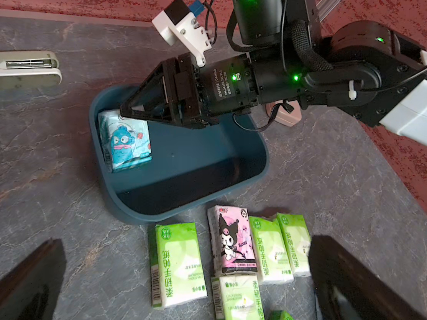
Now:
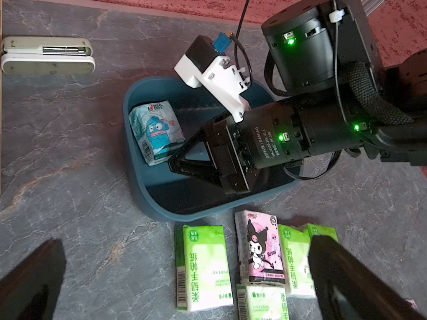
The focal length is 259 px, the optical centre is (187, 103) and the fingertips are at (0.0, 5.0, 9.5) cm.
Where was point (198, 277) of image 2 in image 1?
[172, 273]
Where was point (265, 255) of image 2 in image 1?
[236, 246]
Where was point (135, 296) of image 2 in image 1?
[110, 299]
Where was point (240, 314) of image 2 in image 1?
[216, 305]
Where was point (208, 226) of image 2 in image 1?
[180, 224]
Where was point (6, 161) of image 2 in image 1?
out of view
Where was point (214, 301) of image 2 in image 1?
[188, 295]
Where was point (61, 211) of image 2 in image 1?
[31, 222]
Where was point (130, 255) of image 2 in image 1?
[104, 259]
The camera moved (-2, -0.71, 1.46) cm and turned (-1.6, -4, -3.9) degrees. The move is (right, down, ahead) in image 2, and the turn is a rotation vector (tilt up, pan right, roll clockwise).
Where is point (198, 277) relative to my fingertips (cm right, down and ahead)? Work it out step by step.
Match in image 1: (172, 273)
Lens distortion: small
Without the rotation = (172, 273) rotated by (1.6, 4, 3.9) degrees = (179, 262)
Disparity in x = 179 − 198 = -19 px
Pixels from centre = 179 − 187 = -8 px
Depth = (focal length × move right − pixels from centre × move ahead) / disparity = (259 × (-2) − (-8) × 1.46) / (-19) = (-518 − (-11.68)) / (-19) = -506.32 / (-19) = 26.6 cm
Right of the camera ≈ 1.2 cm
Down from the camera ≈ 16.7 cm
Offset = (right, down, depth) − fingertips = (1.2, 16.7, 26.6) − (0.0, 5.0, 9.5) = (1.2, 11.7, 17.1) cm
Is that point where the fingertips would close? no
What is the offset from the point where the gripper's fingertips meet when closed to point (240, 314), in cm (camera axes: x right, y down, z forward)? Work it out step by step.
Match in image 1: (216, 305)
Lens distortion: small
Without the rotation = (216, 305) rotated by (1.6, 4, 3.9) degrees = (220, 297)
Disparity in x = 220 − 240 = -20 px
Pixels from centre = 220 − 187 = 33 px
Depth = (focal length × move right − pixels from centre × move ahead) / disparity = (259 × (-2) − 33 × 1.46) / (-20) = (-518 − 48.18) / (-20) = -566.18 / (-20) = 28.3 cm
Right of the camera ≈ 5.8 cm
Down from the camera ≈ 21.6 cm
Offset = (right, down, depth) − fingertips = (5.8, 21.6, 28.3) − (0.0, 5.0, 9.5) = (5.8, 16.6, 18.8) cm
Is that point where the fingertips would close? no
